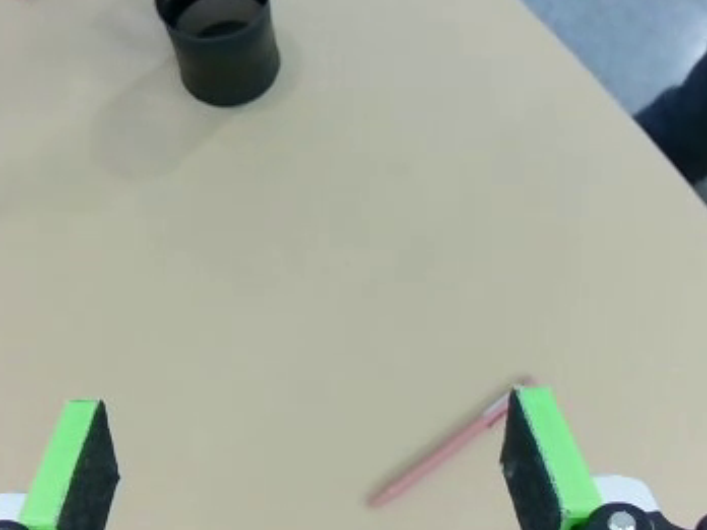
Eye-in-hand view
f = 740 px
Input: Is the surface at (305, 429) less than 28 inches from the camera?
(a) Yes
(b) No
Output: (a)
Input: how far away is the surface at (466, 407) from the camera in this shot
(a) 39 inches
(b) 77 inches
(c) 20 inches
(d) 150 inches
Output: (c)
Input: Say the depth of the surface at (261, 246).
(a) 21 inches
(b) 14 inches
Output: (a)
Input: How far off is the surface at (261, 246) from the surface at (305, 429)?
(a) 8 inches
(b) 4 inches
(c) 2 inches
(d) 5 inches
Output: (d)
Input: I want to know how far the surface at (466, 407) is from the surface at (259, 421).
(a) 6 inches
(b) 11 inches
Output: (a)
